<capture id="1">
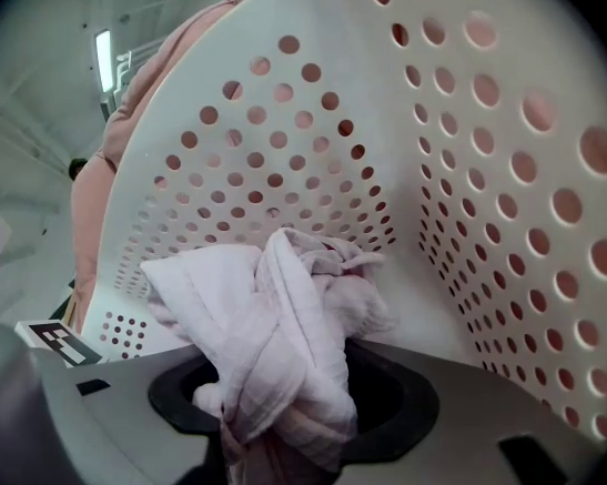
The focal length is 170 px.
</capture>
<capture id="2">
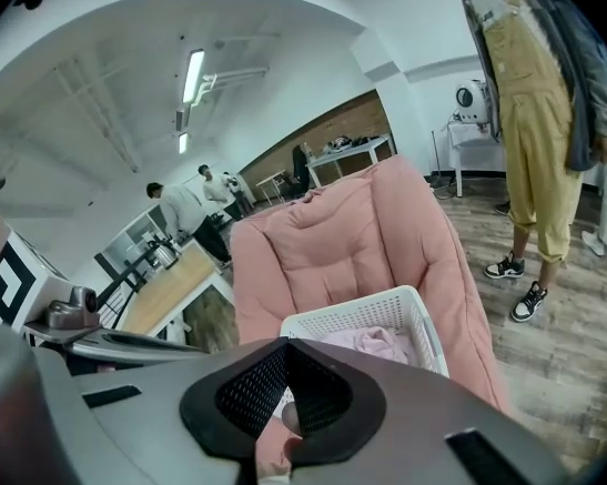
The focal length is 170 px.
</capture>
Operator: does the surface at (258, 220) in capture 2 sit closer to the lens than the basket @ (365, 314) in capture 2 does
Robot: No
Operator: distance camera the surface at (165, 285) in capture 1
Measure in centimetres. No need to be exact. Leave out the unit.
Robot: 7
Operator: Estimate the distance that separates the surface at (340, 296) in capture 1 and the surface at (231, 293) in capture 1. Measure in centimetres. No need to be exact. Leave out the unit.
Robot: 6
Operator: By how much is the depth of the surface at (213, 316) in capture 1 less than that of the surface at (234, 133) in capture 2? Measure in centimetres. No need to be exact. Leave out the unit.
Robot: 378
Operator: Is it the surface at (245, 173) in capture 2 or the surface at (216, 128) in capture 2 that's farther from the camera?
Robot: surface at (245, 173) in capture 2
